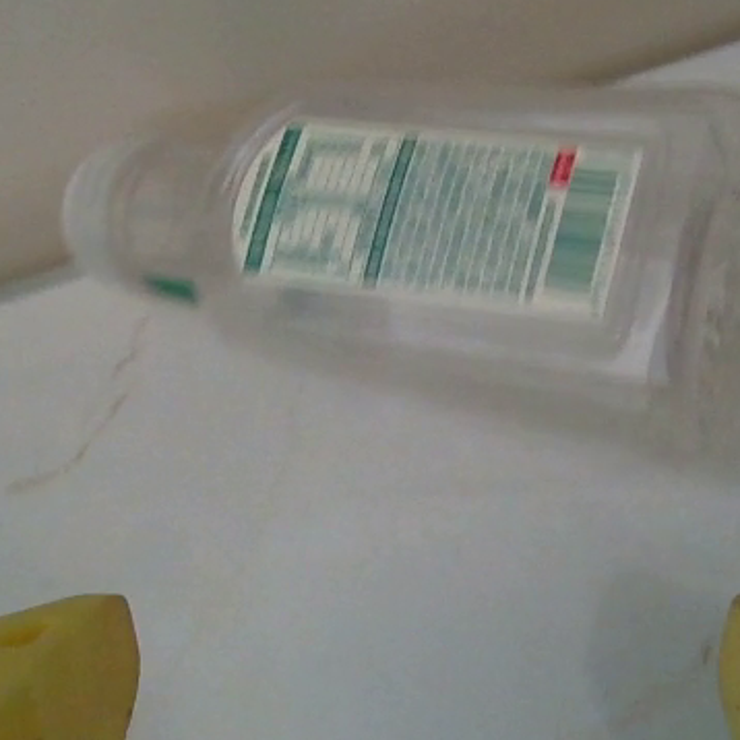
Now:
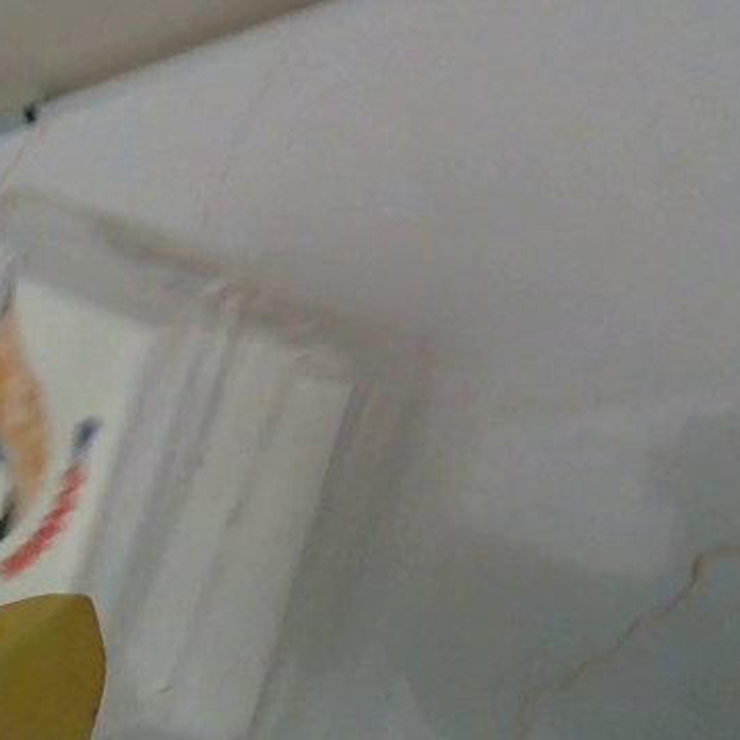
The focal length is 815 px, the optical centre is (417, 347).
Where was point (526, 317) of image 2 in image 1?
[575, 424]
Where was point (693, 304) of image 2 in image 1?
[714, 423]
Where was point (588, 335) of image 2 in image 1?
[625, 443]
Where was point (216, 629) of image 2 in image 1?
[314, 662]
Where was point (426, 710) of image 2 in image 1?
out of view
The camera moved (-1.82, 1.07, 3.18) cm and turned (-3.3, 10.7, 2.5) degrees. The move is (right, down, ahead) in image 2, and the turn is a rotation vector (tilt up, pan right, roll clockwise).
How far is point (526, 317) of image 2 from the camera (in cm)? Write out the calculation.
Match in image 1: (575, 424)
Lens distortion: small
Corrected for the turn = (575, 424) rotated by (3.3, -10.7, -2.5) degrees = (423, 372)
Shift in x = 423 − 526 = -103 px
Pixels from centre = 423 − 417 = 6 px
Depth = (focal length × move right − pixels from centre × move ahead) ÷ shift = (815 × (-1.82) − 6 × 3.18) ÷ (-103) = (-1483.3 − 19.08) ÷ (-103) = -1502.38 ÷ (-103) = 14.6 cm
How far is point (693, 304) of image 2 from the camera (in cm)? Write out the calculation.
Match in image 1: (714, 423)
Lens distortion: small
Corrected for the turn = (714, 423) rotated by (3.3, -10.7, -2.5) degrees = (552, 364)
Shift in x = 552 − 693 = -141 px
Pixels from centre = 552 − 417 = 135 px
Depth = (focal length × move right − pixels from centre × move ahead) ÷ shift = (815 × (-1.82) − 135 × 3.18) ÷ (-141) = (-1483.3 − 429.3) ÷ (-141) = -1912.6 ÷ (-141) = 13.6 cm
